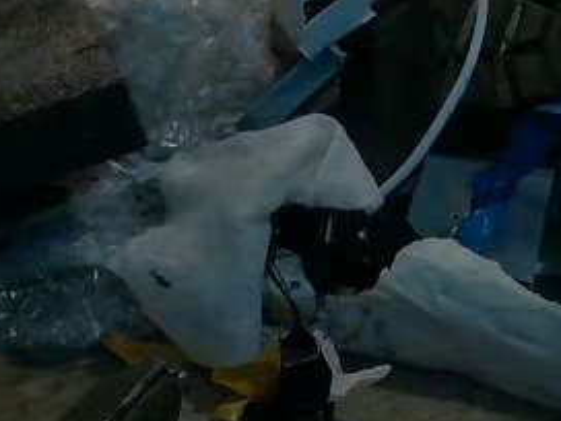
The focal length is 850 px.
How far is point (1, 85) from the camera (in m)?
0.239
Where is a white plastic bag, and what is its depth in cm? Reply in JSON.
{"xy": [498, 329], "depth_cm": 22.6}
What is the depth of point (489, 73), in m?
0.310
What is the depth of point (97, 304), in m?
0.239
